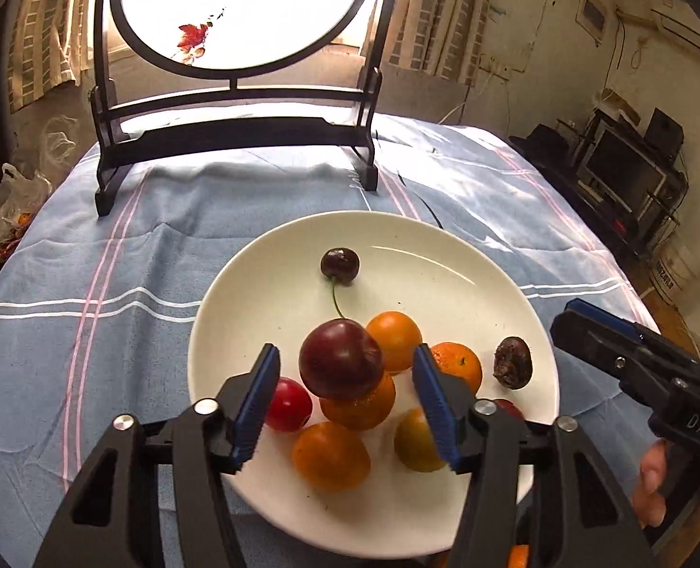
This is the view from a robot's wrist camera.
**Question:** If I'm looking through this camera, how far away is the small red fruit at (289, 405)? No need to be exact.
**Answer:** 14 centimetres

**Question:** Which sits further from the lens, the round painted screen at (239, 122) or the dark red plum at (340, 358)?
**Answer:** The round painted screen

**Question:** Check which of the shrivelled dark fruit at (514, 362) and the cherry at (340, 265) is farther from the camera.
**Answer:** The cherry

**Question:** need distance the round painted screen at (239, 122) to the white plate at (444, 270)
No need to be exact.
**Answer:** 29 centimetres

